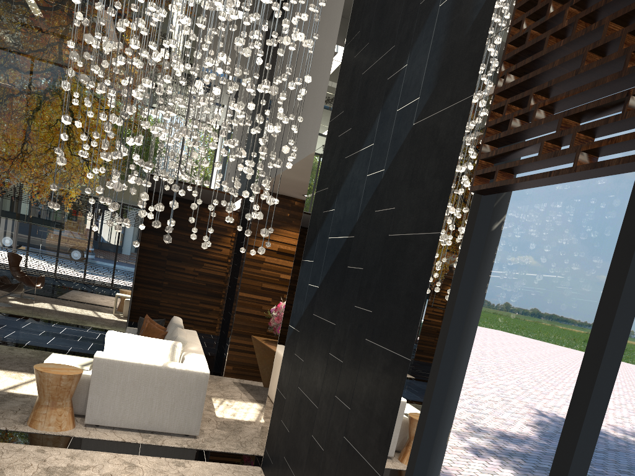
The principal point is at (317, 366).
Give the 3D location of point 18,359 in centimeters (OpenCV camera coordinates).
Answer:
(-371, -8, 664)

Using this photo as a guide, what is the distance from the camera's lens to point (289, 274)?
26.3 ft

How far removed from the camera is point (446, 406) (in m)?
2.01

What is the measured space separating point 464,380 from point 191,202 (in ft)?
35.0

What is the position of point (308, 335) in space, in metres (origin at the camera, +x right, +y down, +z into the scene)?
(-0.07, -0.23, 3.96)

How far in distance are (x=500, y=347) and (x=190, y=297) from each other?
425 inches

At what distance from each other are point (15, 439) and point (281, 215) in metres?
4.87

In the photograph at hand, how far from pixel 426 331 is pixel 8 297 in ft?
26.5

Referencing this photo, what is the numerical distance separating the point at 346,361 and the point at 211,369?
5.66 m

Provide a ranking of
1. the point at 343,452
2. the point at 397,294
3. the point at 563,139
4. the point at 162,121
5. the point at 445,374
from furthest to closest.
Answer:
the point at 162,121
the point at 343,452
the point at 397,294
the point at 445,374
the point at 563,139

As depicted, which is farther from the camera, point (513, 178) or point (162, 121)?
point (162, 121)

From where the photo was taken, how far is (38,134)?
717 centimetres

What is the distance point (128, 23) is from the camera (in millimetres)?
2644

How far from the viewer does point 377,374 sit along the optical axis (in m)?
2.67

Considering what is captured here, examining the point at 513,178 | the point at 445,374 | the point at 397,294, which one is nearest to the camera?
the point at 513,178

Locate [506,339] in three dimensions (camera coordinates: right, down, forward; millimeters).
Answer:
(610, -85, 1727)

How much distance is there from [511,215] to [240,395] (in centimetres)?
571

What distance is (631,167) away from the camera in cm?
126

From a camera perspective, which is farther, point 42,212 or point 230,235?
point 230,235

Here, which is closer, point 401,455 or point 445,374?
point 445,374

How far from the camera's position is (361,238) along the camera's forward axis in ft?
10.5

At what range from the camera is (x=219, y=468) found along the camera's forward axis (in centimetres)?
453

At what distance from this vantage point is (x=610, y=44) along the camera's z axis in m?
1.36
